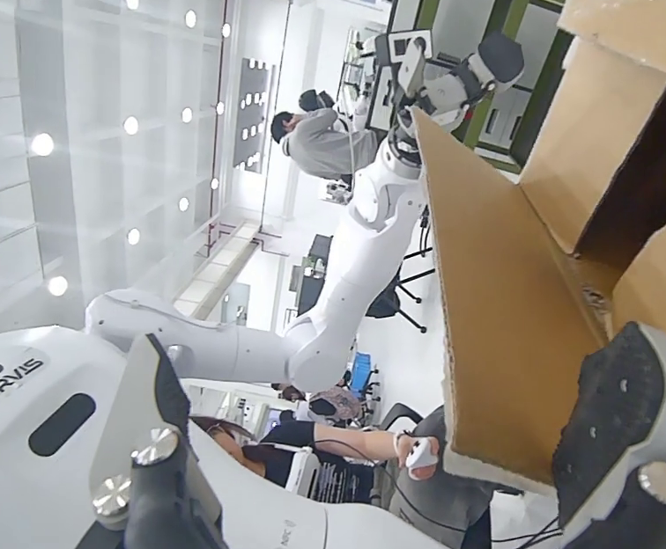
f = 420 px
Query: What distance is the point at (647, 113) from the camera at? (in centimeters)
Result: ~20.0 cm
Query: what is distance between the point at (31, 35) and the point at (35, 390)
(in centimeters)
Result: ~532.7 cm
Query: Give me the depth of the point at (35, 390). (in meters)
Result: ~0.362 m
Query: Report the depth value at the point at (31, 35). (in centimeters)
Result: ~433.4 cm
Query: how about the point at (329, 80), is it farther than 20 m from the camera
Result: no
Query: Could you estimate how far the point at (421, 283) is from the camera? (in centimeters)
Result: ~361.9 cm
